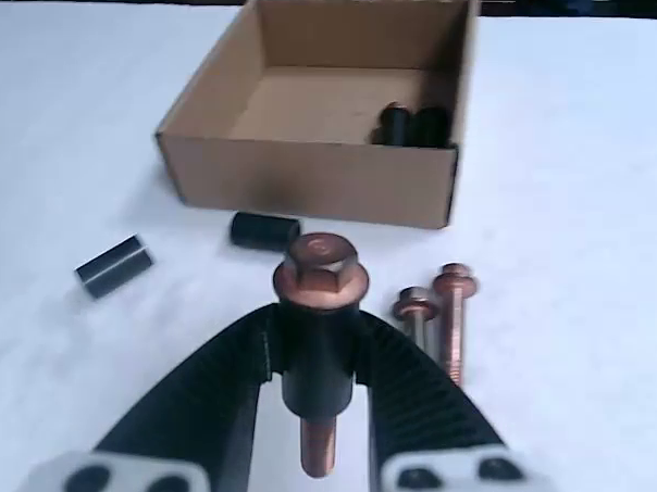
Measure the cardboard box at x=301, y=184 to the copper bolt at x=321, y=269, straight line.
(A) 281 millimetres
(B) 149 millimetres
Answer: B
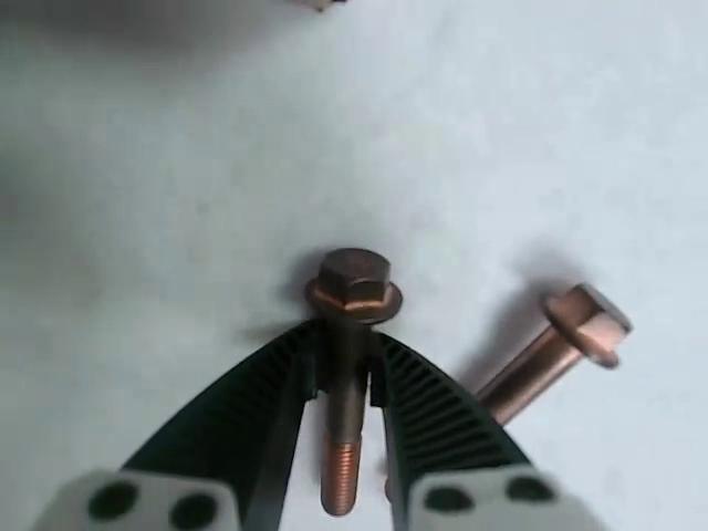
Measure the copper bolt at x=352, y=290 to the spot at pixel x=396, y=367, straight line. In millimeters, please.
Answer: 20 millimetres
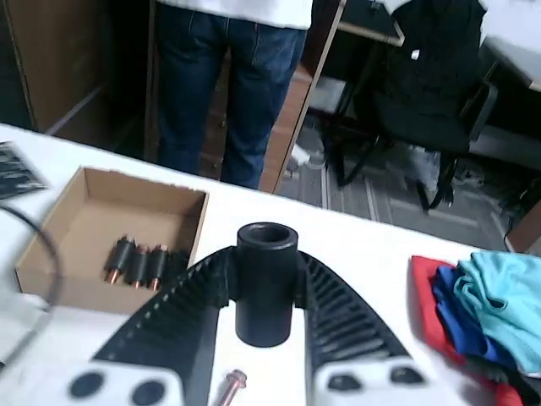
Measure the spot at pixel x=89, y=255 to the spot at pixel x=298, y=222, straight line.
(A) 270 millimetres
(B) 998 millimetres
(C) 1920 millimetres
(D) 519 millimetres
Answer: A
